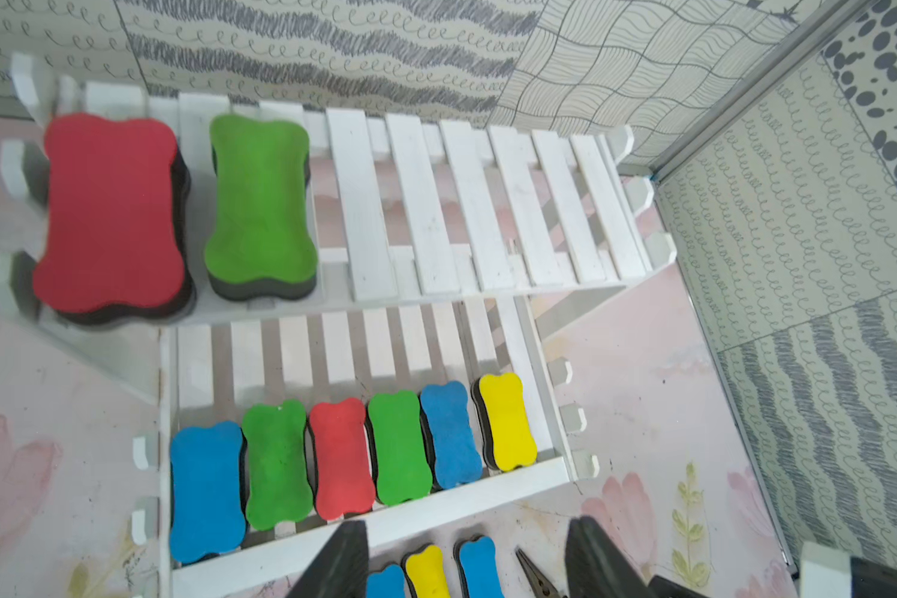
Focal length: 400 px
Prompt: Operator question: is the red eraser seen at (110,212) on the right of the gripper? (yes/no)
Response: No

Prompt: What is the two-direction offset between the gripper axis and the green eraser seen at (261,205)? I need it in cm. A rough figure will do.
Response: 8 cm left and 5 cm up

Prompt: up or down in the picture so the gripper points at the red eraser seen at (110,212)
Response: Up

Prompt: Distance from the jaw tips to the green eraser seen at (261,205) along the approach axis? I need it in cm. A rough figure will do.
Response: 9 cm

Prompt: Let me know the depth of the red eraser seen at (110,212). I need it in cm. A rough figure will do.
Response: 13 cm

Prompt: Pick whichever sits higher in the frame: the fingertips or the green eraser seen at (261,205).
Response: The green eraser seen at (261,205)

